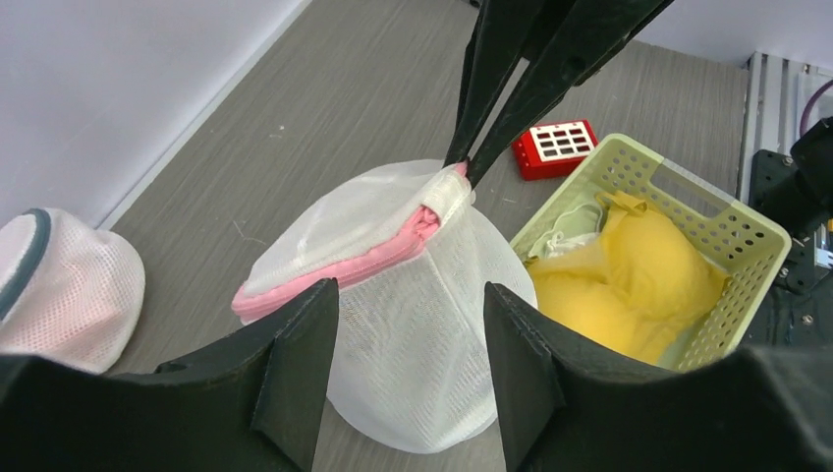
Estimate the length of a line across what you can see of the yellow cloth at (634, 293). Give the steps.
Real size ≈ 13.1 cm
Endpoints: (585, 246), (678, 335)
Apparent size = √((678 - 585)² + (335 - 246)²) = 129 px
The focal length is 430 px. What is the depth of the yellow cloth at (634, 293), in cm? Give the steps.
Depth = focal length · real size / apparent size = 430 · 13.1 / 129 = 43.7 cm
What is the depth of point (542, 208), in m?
0.44
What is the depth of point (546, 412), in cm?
7.8
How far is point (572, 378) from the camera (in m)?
0.07
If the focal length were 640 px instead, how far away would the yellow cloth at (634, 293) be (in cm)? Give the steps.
Depth = focal length · real size / apparent size = 640 · 13.1 / 129 = 65.0 cm
